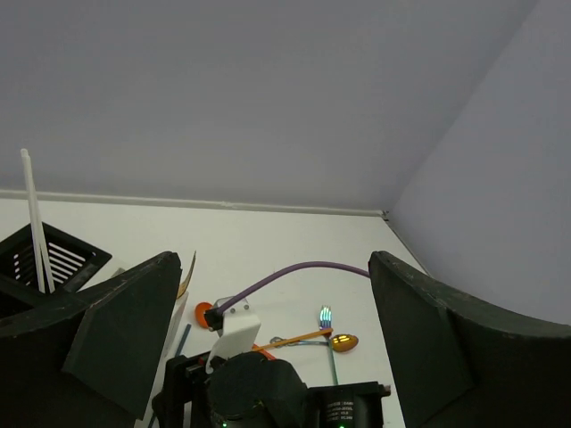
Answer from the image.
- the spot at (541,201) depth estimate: 75.2 cm
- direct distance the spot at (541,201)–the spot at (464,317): 85.2 cm
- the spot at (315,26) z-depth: 63.3 cm
